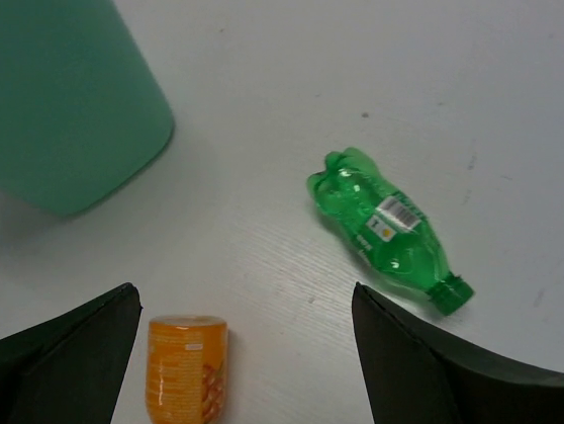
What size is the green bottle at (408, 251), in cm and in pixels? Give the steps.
Actual size ≈ 15.4 cm
Endpoints: (325, 165), (461, 306)
Size in the image = √((461 - 325)² + (306 - 165)²) = 196 px
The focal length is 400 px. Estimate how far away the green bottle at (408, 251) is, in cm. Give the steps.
Depth = focal length · actual size / size in the image = 400 · 15.4 / 196 = 31.4 cm
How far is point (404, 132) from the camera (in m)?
0.389
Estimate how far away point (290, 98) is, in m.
0.423
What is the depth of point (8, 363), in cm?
7.4
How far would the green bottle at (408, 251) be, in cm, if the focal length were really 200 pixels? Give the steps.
Depth = focal length · actual size / size in the image = 200 · 15.4 / 196 = 15.7 cm
